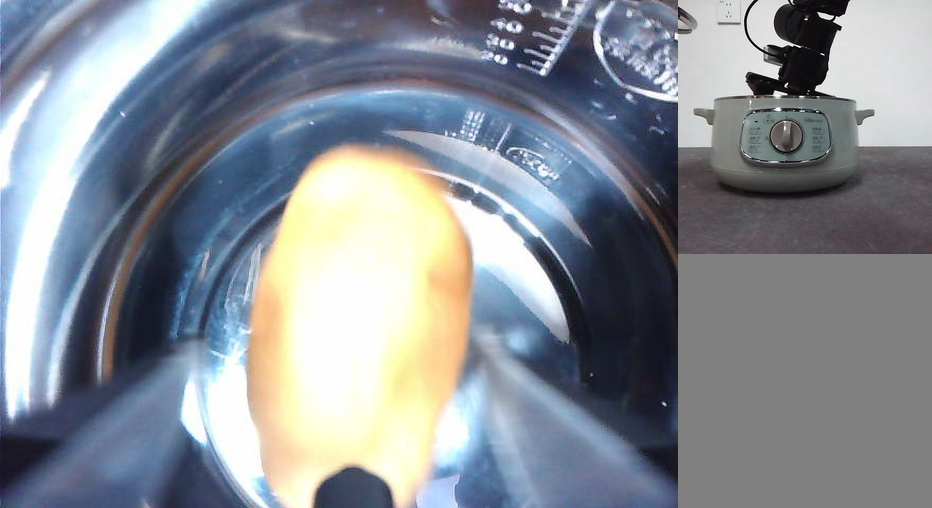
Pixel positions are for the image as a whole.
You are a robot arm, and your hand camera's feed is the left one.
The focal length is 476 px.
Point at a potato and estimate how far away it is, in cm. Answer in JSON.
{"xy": [360, 350], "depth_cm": 8.8}
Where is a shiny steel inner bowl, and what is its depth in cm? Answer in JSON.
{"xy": [96, 212], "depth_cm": 13.5}
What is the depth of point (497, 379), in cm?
9.4
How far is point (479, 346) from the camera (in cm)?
10.9
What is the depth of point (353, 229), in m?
0.095
